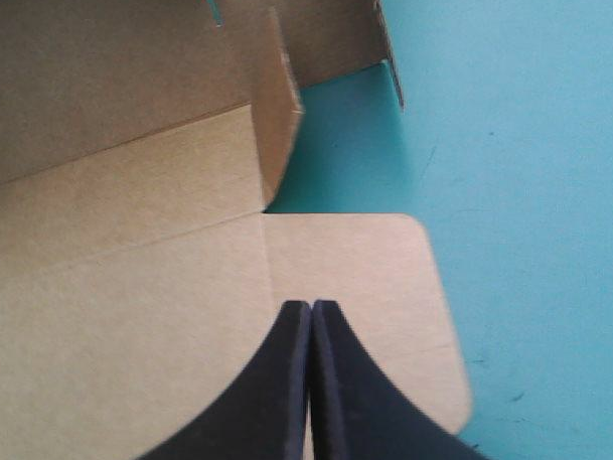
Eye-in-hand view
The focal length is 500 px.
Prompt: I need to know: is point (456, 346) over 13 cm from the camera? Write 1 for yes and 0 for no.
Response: 1

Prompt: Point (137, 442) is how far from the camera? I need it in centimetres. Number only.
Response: 29.0

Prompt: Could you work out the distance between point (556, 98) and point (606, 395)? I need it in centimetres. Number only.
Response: 17.6

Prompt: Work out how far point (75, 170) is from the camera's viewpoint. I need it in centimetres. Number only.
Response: 37.9

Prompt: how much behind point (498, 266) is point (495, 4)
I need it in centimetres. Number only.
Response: 7.0

